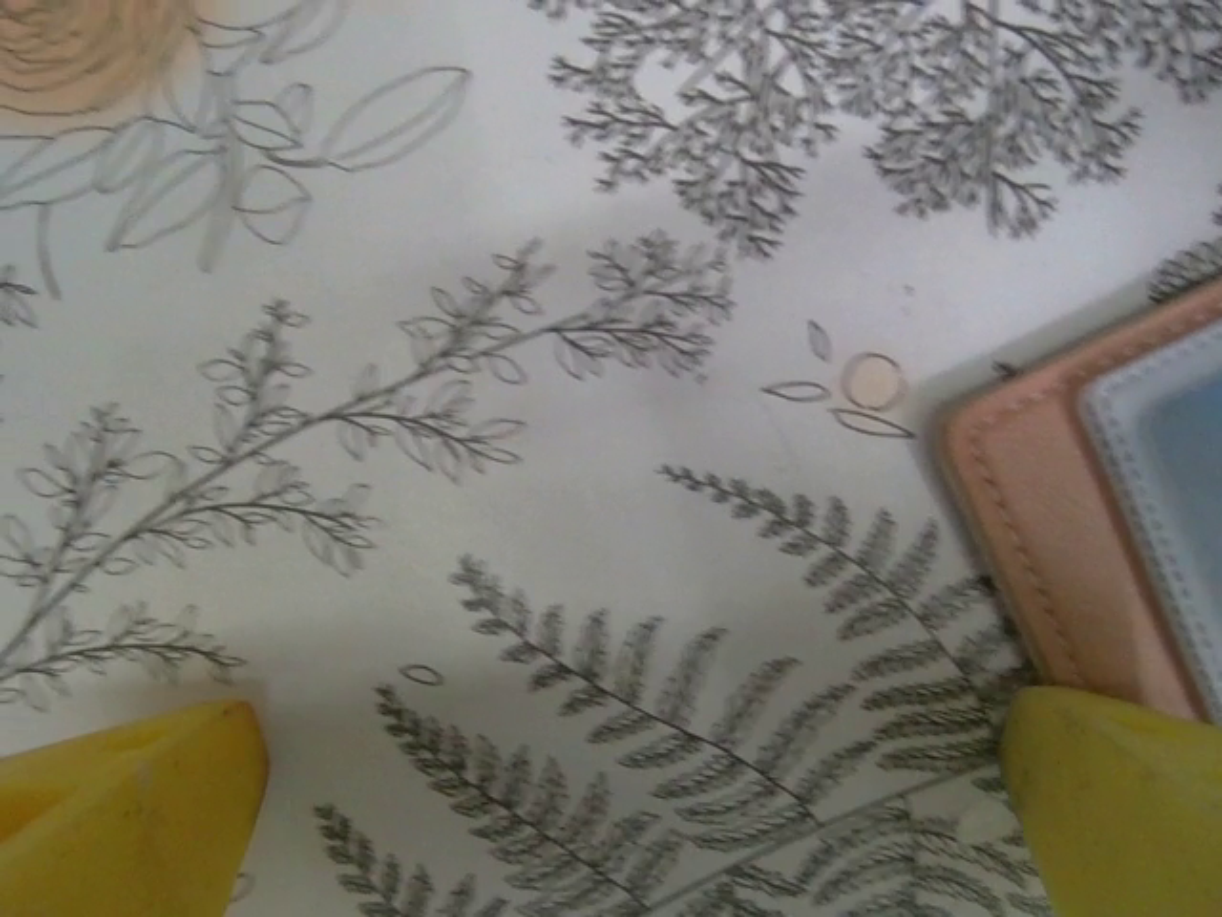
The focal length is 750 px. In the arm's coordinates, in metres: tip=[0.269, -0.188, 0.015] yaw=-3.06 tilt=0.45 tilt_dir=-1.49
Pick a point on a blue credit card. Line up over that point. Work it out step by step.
Blue credit card: at (1152, 415)
Going straight down, the gripper lands at: (631, 728)
Offset right in the picture ~ 0.061 m
Offset up in the picture ~ 0.039 m
Picture right, in the arm's axes = (cos(yaw), sin(yaw)) = (cos(-3.06), sin(-3.06)) = (-0.997, -0.082)
Picture up, in the arm's axes = (-sin(yaw), cos(yaw)) = (0.082, -0.997)
Move = offset right * picture right + offset up * picture up = 0.061 * (-0.997, -0.082) + 0.039 * (0.082, -0.997) = (-0.058, -0.044) m
New position = tip + move = (0.269, -0.188) + (-0.058, -0.044) = (0.211, -0.232) m
Length of the move = sqrt((-0.058)**2 + (-0.044)**2) = 0.073 m
Lined up to begin with (within 0.02 m)? 0.073 >= 0.02, so no
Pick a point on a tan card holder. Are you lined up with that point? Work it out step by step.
Tan card holder: at (1033, 488)
Going straight down, the gripper lands at: (631, 728)
Offset right in the picture ~ 0.049 m
Offset up in the picture ~ 0.030 m
Picture right, in the arm's axes = (cos(yaw), sin(yaw)) = (cos(-3.06), sin(-3.06)) = (-0.997, -0.082)
Picture up, in the arm's axes = (-sin(yaw), cos(yaw)) = (0.082, -0.997)
Move = offset right * picture right + offset up * picture up = 0.049 * (-0.997, -0.082) + 0.030 * (0.082, -0.997) = (-0.046, -0.034) m
New position = tip + move = (0.269, -0.188) + (-0.046, -0.034) = (0.223, -0.222) m
Length of the move = sqrt((-0.046)**2 + (-0.034)**2) = 0.057 m
Lined up (within 0.02 m)? 0.057 >= 0.02, so no
